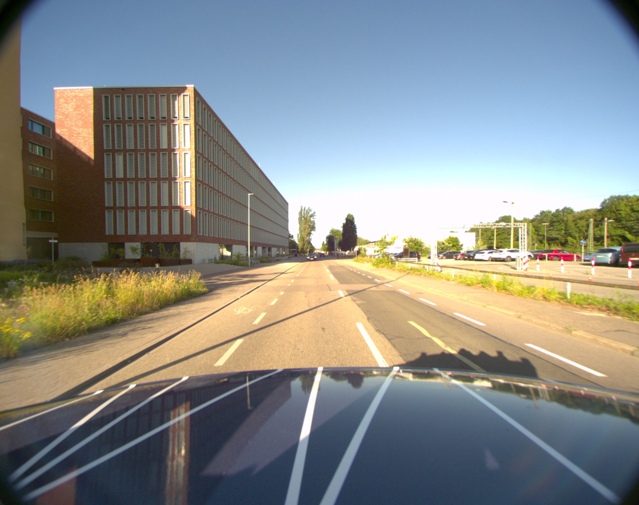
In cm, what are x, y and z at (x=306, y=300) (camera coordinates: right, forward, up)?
(-52, 828, -168)

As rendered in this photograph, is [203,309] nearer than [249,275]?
Yes

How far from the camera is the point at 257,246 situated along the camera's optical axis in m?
50.8

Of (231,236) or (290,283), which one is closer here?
(290,283)

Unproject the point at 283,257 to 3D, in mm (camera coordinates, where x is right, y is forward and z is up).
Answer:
(-9721, 59024, -591)

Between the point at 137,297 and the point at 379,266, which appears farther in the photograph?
the point at 379,266

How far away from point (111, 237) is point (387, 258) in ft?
107

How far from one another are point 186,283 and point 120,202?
26.4 m

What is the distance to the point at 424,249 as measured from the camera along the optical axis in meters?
52.5

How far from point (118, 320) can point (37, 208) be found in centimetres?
4315

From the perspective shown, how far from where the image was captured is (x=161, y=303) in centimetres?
701

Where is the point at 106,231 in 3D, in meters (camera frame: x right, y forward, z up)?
(-25.60, 26.80, 2.83)

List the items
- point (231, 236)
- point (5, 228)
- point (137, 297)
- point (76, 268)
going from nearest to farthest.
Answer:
point (137, 297) < point (76, 268) < point (5, 228) < point (231, 236)

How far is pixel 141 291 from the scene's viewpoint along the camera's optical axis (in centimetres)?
688

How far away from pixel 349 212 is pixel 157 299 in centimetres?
7154

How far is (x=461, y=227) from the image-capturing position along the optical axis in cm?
1623

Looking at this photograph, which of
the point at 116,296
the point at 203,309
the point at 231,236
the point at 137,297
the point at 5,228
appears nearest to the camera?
the point at 116,296

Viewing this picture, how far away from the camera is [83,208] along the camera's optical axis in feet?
88.2

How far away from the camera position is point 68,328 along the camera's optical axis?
4.32 metres

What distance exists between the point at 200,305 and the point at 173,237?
23.5 metres

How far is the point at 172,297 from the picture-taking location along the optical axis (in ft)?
24.1

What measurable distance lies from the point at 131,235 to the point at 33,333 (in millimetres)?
29123

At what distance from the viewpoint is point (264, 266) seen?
93.7 feet
